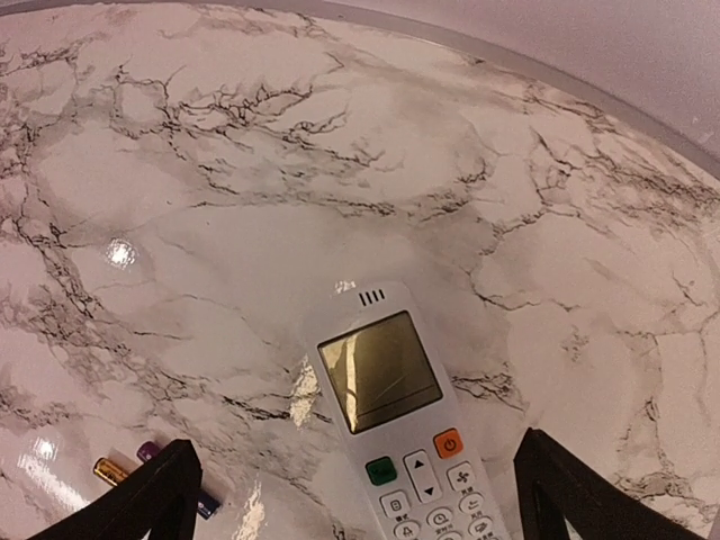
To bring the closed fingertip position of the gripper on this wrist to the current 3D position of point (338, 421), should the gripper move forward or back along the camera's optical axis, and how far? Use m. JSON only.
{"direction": "forward", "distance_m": 0.040}

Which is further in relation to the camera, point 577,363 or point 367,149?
point 367,149

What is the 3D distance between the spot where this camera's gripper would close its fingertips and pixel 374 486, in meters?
0.044

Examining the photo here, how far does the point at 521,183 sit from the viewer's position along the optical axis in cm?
18.1

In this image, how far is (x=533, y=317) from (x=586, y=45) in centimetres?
18.3

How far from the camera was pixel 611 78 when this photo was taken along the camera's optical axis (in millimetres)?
201

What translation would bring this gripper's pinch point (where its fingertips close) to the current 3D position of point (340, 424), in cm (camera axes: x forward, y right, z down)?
(4.0, -0.6, 0.6)

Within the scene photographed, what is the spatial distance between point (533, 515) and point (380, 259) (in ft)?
0.392

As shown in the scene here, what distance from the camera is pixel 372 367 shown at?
0.138m

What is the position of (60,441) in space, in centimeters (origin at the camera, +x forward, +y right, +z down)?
(14.8, -15.1, 9.1)

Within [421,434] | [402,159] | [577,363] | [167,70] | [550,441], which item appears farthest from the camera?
[167,70]

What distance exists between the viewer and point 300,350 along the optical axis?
0.161 metres

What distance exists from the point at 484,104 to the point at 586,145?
65 millimetres

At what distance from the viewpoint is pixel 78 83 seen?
213 millimetres

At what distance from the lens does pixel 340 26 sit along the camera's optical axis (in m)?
0.214

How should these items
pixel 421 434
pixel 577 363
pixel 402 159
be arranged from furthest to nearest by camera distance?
pixel 402 159, pixel 577 363, pixel 421 434

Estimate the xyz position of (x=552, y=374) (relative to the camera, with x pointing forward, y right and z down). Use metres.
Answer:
(0.155, 0.091, 0.048)

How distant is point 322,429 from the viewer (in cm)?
15.2

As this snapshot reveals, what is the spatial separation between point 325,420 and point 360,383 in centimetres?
3.0

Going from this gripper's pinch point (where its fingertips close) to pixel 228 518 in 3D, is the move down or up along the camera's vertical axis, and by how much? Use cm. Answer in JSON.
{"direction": "down", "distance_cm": 5.9}

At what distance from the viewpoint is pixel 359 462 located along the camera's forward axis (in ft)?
0.423

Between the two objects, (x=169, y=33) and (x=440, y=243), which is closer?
(x=440, y=243)

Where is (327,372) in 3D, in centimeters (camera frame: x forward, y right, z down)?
(13.9, -0.8, 3.9)

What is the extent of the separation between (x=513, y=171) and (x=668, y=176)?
118 mm

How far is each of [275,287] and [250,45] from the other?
15.7 centimetres

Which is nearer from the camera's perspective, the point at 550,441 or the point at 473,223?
the point at 550,441

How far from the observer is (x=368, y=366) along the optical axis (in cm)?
13.8
